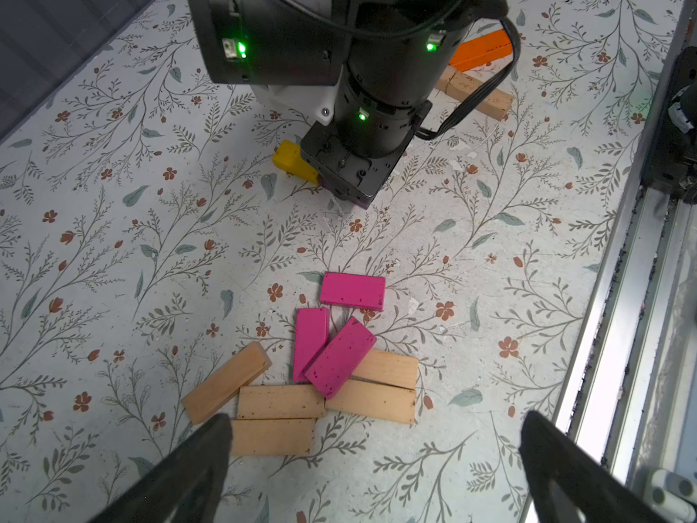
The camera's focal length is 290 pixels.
Input: Taking max over x of the image's centre point and the orange block near <481, 48>, which would be picked, the object or the centre?
Output: The object
Input: Which side, right or left, should the arm veer to deliberately nudge the lone tan bar near <497, 105>?
Output: Right
Input: Which answer, right or left, is the true side of the gripper where the lone tan bar near <497, 105> sits in the camera view?
Output: Right
